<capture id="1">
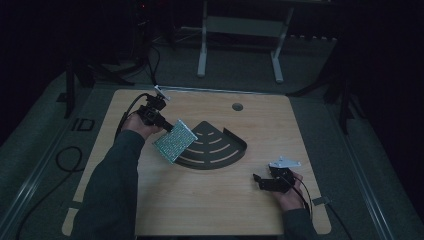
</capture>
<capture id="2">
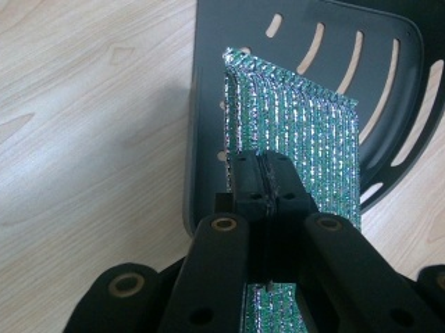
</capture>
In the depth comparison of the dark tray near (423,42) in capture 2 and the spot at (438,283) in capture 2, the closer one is the spot at (438,283) in capture 2.
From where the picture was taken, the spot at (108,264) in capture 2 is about 21 centimeters away.
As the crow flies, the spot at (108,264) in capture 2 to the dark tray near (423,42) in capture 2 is 34 centimeters.
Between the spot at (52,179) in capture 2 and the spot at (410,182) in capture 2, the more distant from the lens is the spot at (410,182) in capture 2.
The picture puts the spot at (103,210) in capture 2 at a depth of 21 centimeters.
